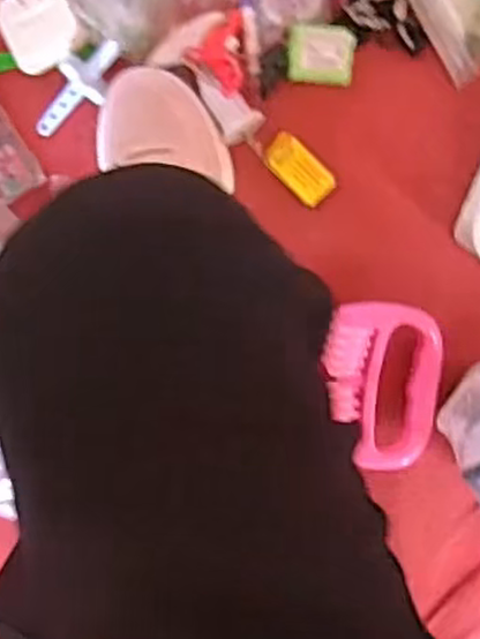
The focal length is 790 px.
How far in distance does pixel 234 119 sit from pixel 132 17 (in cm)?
11.7

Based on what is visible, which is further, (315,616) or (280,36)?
(280,36)

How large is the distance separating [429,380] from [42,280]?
0.47 metres

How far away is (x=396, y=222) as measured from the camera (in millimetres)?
690

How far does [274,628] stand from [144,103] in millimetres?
443

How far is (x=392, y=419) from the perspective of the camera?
0.68m

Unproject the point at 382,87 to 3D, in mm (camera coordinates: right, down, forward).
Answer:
(109, -185, 670)

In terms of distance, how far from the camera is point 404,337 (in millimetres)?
663

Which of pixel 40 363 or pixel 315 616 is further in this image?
pixel 315 616

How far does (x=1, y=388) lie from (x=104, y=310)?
46 millimetres

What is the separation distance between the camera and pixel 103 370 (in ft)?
0.92

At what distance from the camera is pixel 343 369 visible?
2.182 feet

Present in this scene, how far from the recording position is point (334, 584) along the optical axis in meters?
0.30

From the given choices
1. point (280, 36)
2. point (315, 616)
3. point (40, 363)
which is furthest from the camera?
point (280, 36)

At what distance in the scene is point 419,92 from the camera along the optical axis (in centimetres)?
67.4

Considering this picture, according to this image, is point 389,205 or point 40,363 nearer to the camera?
point 40,363

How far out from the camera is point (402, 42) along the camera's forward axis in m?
0.66

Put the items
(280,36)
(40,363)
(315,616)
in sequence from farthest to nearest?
1. (280,36)
2. (315,616)
3. (40,363)

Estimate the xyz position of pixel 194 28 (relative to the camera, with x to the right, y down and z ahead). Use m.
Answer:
(-0.040, -0.235, 0.652)

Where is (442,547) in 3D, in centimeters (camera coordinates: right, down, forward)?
(16.9, 19.7, 70.9)

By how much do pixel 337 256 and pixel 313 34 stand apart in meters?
0.18

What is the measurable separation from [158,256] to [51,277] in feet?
0.13

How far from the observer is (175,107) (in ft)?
2.06
